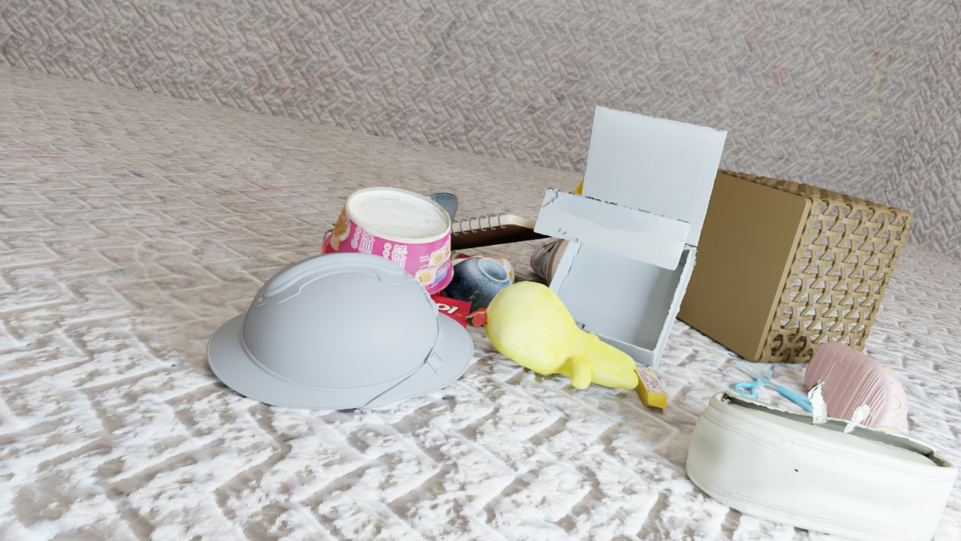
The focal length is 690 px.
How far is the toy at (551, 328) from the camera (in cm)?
81.0
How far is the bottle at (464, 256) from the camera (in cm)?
104.3
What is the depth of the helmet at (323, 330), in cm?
68.1
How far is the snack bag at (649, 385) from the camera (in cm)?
81.2
